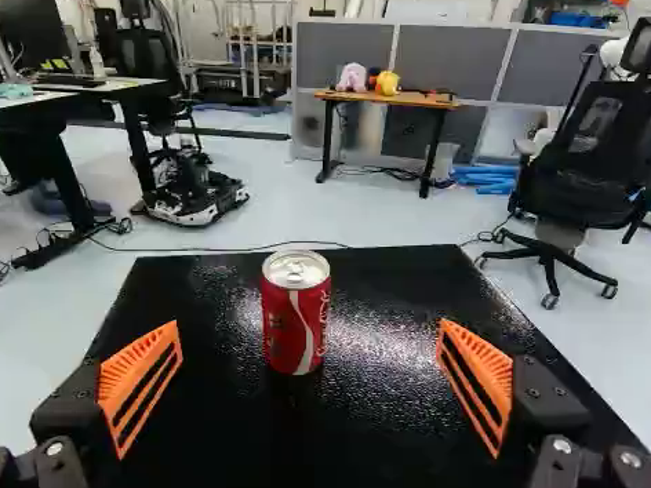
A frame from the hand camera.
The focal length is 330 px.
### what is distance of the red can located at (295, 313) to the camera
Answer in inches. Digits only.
10

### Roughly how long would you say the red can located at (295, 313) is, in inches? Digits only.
4

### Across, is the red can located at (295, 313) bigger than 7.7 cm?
No.

